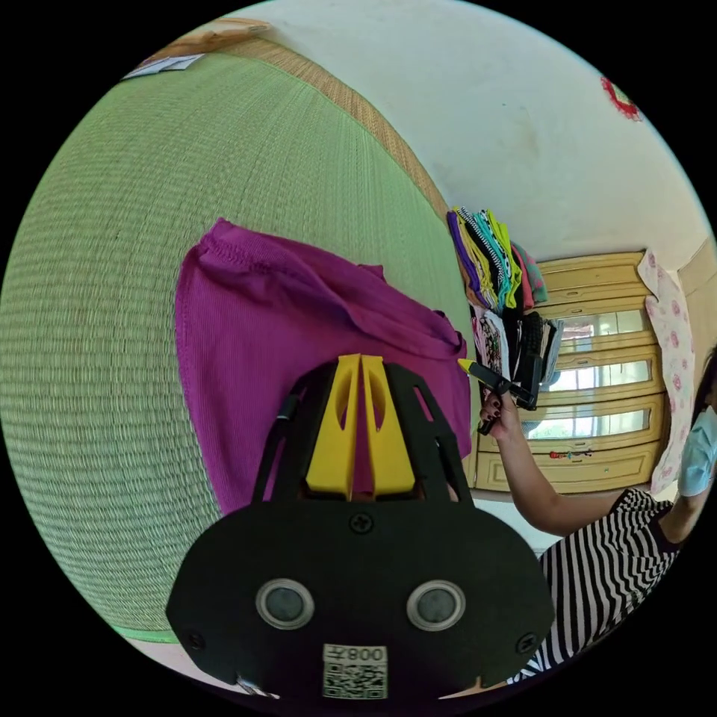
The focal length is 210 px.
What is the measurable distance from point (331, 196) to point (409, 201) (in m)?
0.35

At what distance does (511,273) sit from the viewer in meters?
0.68

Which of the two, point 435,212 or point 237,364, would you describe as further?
point 435,212

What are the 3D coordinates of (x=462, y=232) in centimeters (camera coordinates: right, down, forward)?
(45.7, -59.4, 77.2)

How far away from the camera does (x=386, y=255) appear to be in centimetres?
31.4

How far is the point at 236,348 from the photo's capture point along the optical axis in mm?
118

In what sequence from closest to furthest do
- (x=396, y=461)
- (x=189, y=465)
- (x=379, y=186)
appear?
(x=396, y=461) < (x=189, y=465) < (x=379, y=186)

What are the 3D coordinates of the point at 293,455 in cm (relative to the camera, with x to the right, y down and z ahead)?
(-2.5, 3.3, 7.0)

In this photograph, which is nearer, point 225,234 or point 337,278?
point 225,234

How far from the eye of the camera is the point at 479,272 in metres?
0.76

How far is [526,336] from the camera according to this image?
113.2 centimetres

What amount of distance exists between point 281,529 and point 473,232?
1071mm

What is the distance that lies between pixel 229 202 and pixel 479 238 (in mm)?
961

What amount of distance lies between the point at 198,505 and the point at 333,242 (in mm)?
281

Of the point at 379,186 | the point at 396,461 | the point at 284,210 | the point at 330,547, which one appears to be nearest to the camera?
the point at 330,547

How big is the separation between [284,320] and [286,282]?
0.03 meters

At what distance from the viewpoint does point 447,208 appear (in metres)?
0.87

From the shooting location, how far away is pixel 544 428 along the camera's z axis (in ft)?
4.34

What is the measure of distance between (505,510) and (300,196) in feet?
7.59

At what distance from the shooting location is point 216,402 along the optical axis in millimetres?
108

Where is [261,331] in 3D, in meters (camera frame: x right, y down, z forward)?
(-0.067, -0.022, 0.131)

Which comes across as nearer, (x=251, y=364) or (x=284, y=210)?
(x=251, y=364)

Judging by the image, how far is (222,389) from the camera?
0.11m
